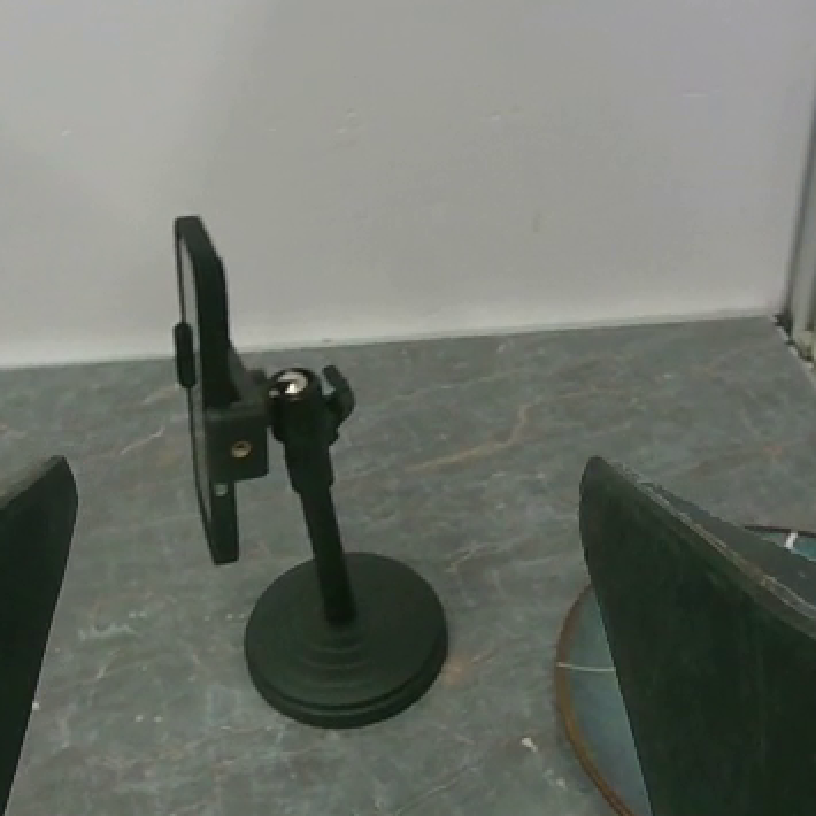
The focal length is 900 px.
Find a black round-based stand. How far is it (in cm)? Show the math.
Position in the image: (348, 674)
Endpoints: (247, 641), (447, 641)
Apparent size = 447 - 247 = 200 px
Real size ≈ 10.9 cm
Depth = focal length * real size / apparent size = 900 * 10.9 / 200 = 49.0 cm
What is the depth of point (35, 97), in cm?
70.4
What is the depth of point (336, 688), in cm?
45.9
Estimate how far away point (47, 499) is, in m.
0.138
